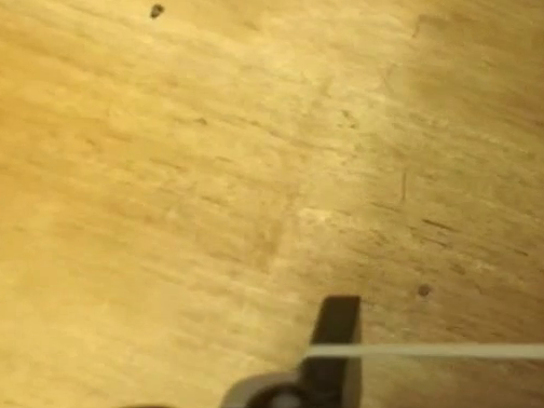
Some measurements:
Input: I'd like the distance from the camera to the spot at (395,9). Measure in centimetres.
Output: 30.0
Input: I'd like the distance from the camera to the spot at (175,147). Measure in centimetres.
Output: 29.3
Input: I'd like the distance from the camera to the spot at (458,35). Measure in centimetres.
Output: 29.5
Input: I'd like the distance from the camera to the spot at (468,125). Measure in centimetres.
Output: 28.5
